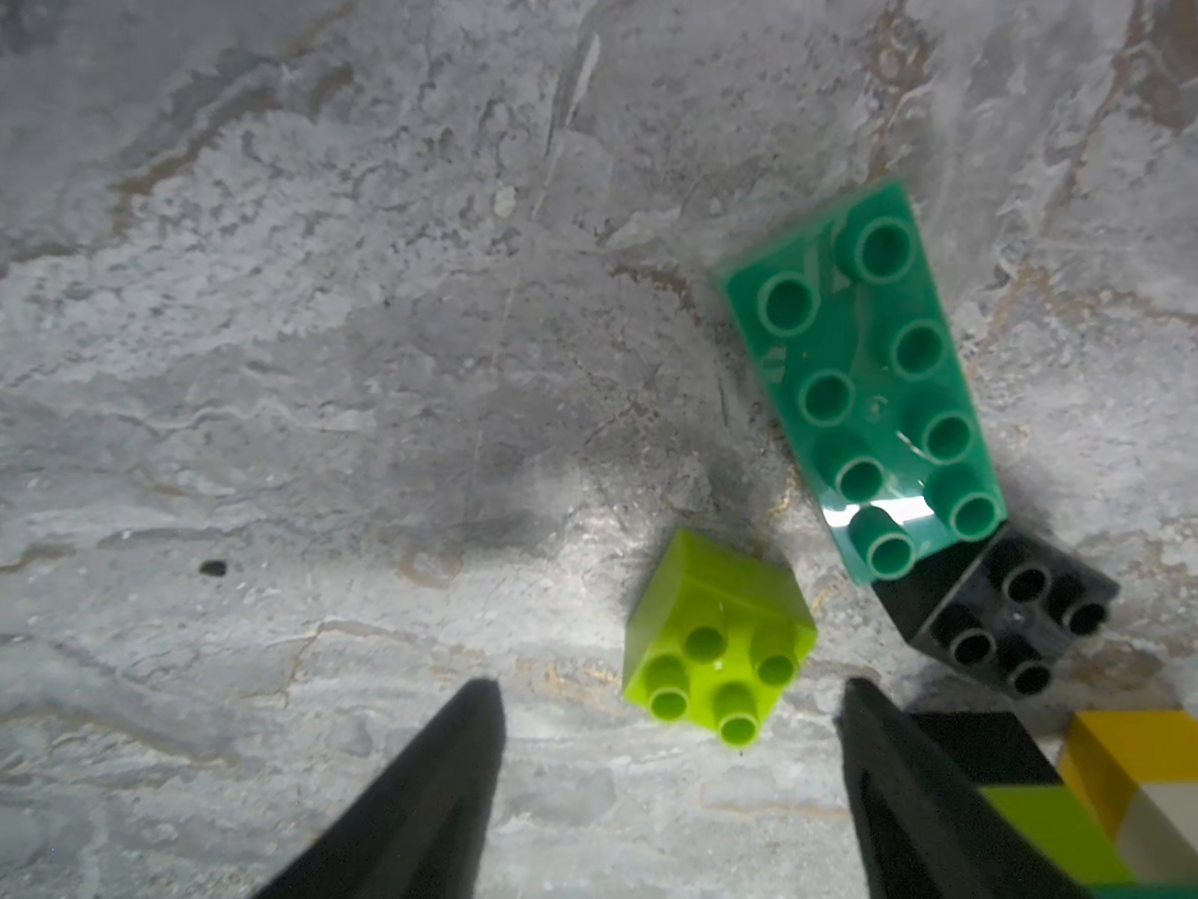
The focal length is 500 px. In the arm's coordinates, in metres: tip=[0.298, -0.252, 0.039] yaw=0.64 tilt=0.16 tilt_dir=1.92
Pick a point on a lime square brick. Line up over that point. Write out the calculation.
Lime square brick: pixel (719, 644)
Spot straight below the gripper: (670, 676)
Error right in the picture ≈ 0.010 m
Error up in the picture ≈ 0.008 m
Picture right, in the arm's axes = (cos(yaw), sin(yaw)) = (cos(0.64), sin(0.64)) = (0.802, 0.597)
Picture up, in the arm's axes = (-sin(yaw), cos(yaw)) = (-0.597, 0.802)
Move = error right · picture right + error up · picture up = 0.010 · (0.802, 0.597) + 0.008 · (-0.597, 0.802) = (0.003, 0.012) m
New position = tip + move = (0.298, -0.252) + (0.003, 0.012) = (0.301, -0.240) m
Length of the move = √(0.003² + 0.012²) = 0.012 m
Lined up to begin with (within 0.02 m)? 0.012 < 0.02, so yes
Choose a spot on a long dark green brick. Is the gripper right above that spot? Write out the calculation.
Long dark green brick: pixel (867, 375)
Spot straight below the gripper: (670, 676)
Error right in the picture ≈ 0.034 m
Error up in the picture ≈ 0.059 m
Picture right, in the arm's axes = (cos(yaw), sin(yaw)) = (cos(0.64), sin(0.64)) = (0.802, 0.597)
Picture up, in the arm's axes = (-sin(yaw), cos(yaw)) = (-0.597, 0.802)
Move = error right · picture right + error up · picture up = 0.034 · (0.802, 0.597) + 0.059 · (-0.597, 0.802) = (-0.008, 0.068) m
New position = tip + move = (0.298, -0.252) + (-0.008, 0.068) = (0.290, -0.184) m
Length of the move = √((-0.008)² + 0.068²) = 0.068 m
Lined up (within 0.02 m)? 0.068 ≥ 0.02, so no
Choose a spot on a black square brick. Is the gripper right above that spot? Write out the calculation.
Black square brick: pixel (1005, 624)
Spot straight below the gripper: (670, 676)
Error right in the picture ≈ 0.069 m
Error up in the picture ≈ 0.009 m
Picture right, in the arm's axes = (cos(yaw), sin(yaw)) = (cos(0.64), sin(0.64)) = (0.802, 0.597)
Picture up, in the arm's axes = (-sin(yaw), cos(yaw)) = (-0.597, 0.802)
Move = error right · picture right + error up · picture up = 0.069 · (0.802, 0.597) + 0.009 · (-0.597, 0.802) = (0.050, 0.048) m
New position = tip + move = (0.298, -0.252) + (0.050, 0.048) = (0.348, -0.204) m
Length of the move = √(0.050² + 0.048²) = 0.069 m
Lined up (within 0.02 m)? 0.069 ≥ 0.02, so no
